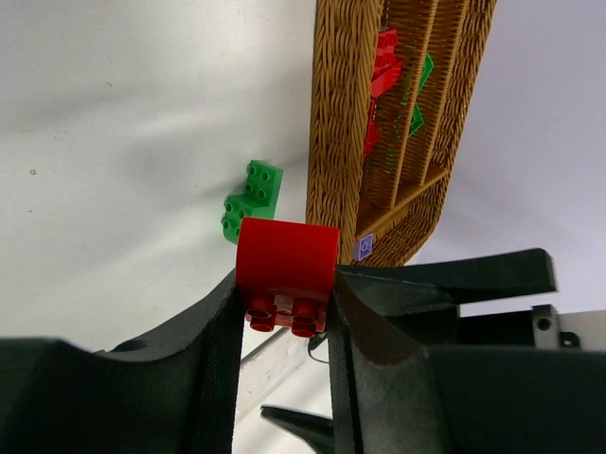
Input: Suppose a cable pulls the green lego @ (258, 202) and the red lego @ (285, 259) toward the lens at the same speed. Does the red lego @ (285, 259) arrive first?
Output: Yes
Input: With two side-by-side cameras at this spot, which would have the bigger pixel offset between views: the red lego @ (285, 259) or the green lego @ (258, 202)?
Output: The red lego
